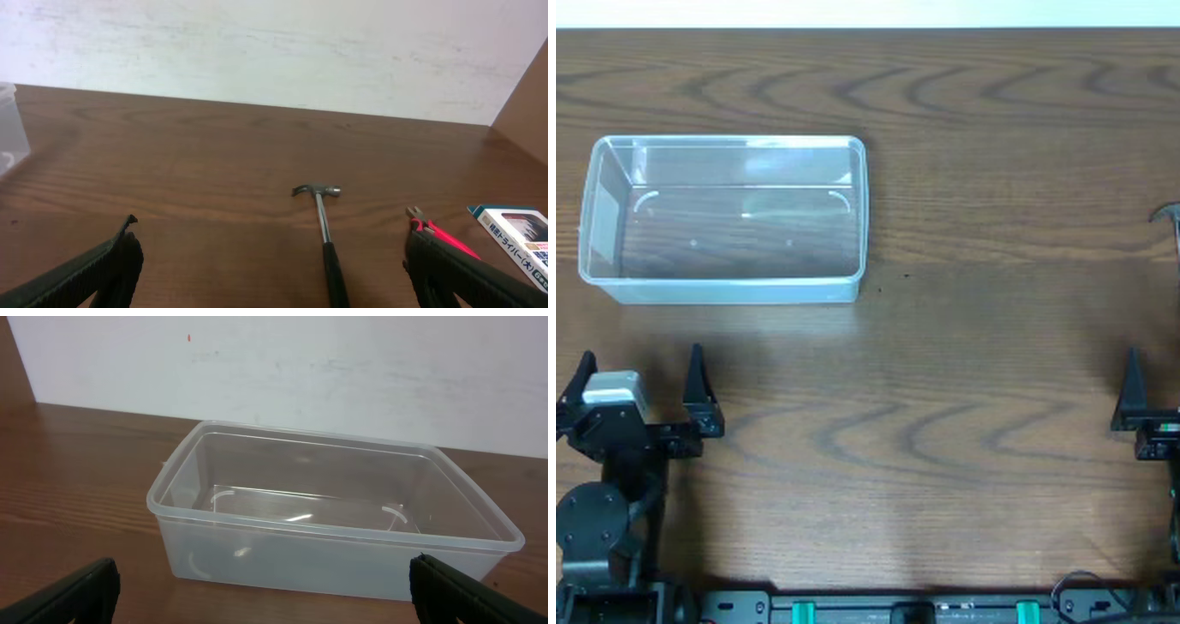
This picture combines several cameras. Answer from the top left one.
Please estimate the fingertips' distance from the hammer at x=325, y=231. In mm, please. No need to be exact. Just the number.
241
